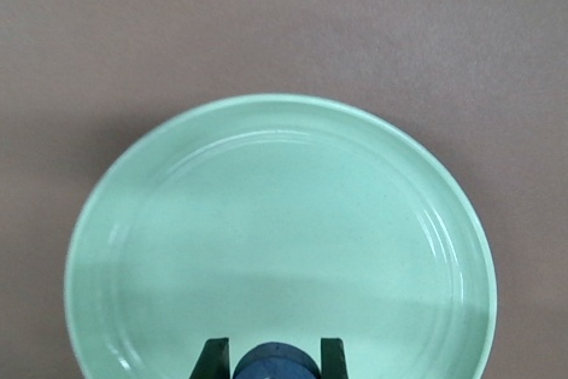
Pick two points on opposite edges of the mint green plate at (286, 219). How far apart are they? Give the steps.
Real size: about 18.8 cm
Edge pixels: (68, 258), (489, 251)
Apparent size = sqrt((489 - 68)^2 + (258 - 251)^2) = 421 px
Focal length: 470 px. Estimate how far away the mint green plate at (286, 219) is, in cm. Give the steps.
Depth = focal length * real size / apparent size = 470 * 18.8 / 421 = 21.0 cm
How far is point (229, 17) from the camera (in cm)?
21.3
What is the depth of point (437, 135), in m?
0.221
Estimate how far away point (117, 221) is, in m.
0.221
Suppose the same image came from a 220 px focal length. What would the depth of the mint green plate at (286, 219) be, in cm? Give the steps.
Depth = focal length * real size / apparent size = 220 * 18.8 / 421 = 9.8 cm
